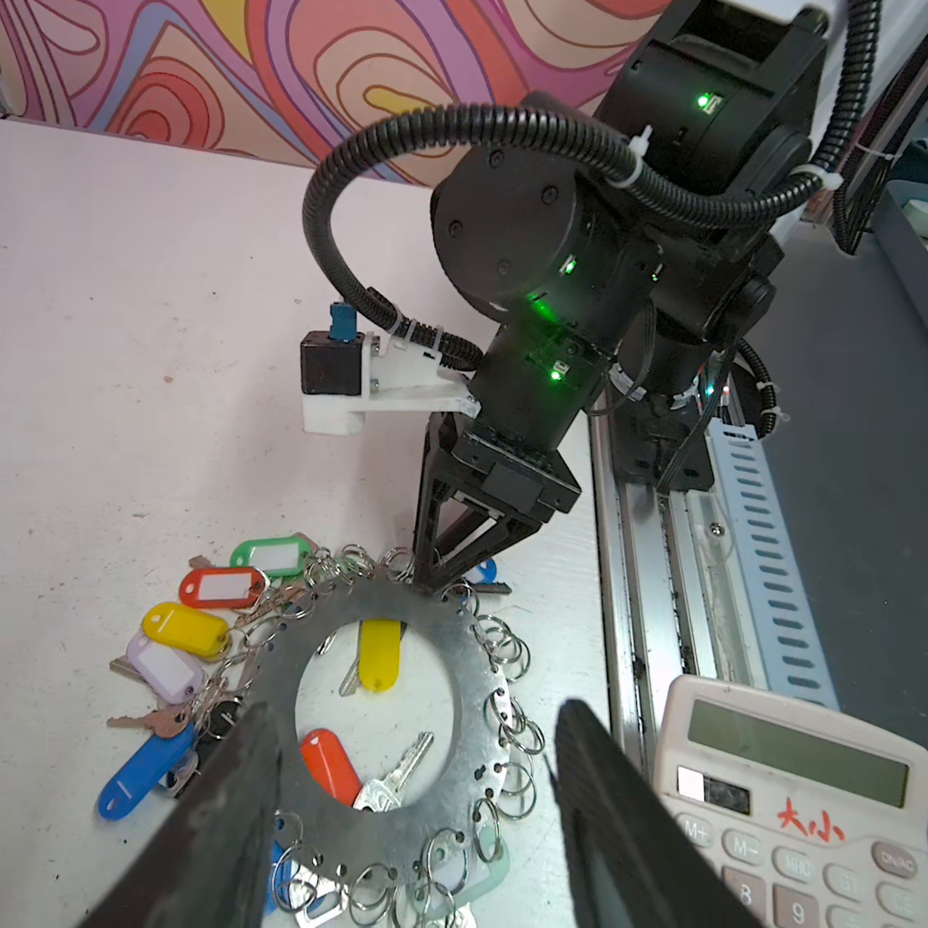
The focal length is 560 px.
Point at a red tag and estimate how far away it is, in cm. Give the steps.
Pixel: (214, 587)
Endpoints: (180, 588), (264, 588)
Apparent span = 264 - 180 = 84 px
Physical span ≈ 4.8 cm
Depth = focal length × physical span / apparent span = 560 × 4.8 / 84 = 32.0 cm
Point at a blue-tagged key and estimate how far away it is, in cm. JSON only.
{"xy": [158, 755], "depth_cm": 27.0}
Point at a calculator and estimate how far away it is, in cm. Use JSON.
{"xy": [794, 793], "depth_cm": 26.0}
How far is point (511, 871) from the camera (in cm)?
26.2
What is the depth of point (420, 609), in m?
0.322
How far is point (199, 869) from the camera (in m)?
0.062
